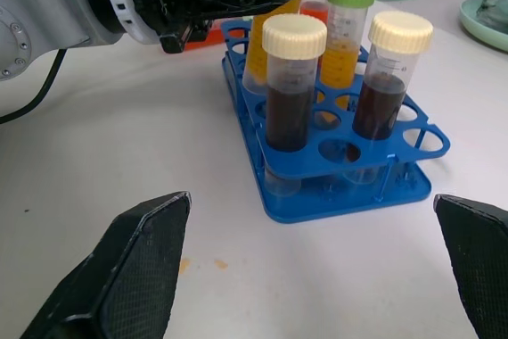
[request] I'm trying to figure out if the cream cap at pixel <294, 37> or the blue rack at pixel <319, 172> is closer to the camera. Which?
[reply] the cream cap
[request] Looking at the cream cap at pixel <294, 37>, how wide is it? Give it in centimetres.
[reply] about 3.2 cm
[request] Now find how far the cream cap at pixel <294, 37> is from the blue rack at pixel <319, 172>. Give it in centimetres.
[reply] about 7.6 cm
